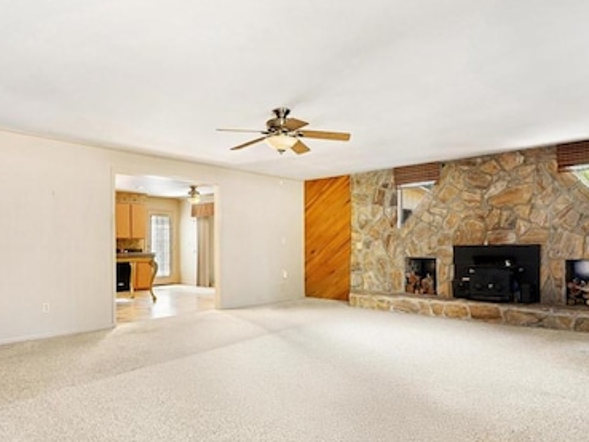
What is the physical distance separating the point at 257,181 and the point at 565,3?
18.4 ft

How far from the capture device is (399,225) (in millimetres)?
7527

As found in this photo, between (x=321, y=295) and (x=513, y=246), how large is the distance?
11.4ft

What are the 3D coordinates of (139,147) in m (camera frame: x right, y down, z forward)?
(-2.01, -0.92, 5.59)

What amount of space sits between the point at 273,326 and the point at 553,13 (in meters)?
4.31

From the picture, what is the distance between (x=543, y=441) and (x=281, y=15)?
278 centimetres

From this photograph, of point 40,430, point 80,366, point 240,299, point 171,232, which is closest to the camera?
point 40,430

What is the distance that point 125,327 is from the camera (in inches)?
218

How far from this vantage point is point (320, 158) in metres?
6.51

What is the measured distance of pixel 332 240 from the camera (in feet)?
27.3

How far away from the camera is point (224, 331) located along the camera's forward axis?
5.38 m

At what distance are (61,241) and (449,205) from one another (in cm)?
554

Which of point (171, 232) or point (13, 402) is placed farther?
point (171, 232)

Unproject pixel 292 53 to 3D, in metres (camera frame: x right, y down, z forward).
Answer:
(-0.02, -1.10, 3.02)

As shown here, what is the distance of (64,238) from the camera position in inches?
202

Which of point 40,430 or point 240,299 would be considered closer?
point 40,430

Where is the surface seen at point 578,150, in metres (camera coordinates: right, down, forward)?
(3.59, -0.85, 5.93)

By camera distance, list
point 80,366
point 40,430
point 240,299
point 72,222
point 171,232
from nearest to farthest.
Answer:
point 40,430 → point 80,366 → point 72,222 → point 240,299 → point 171,232

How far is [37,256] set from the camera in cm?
486

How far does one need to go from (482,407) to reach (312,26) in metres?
2.66

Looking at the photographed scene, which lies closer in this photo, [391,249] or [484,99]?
[484,99]

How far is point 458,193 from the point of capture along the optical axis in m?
6.88

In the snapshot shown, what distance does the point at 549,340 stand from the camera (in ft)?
16.3
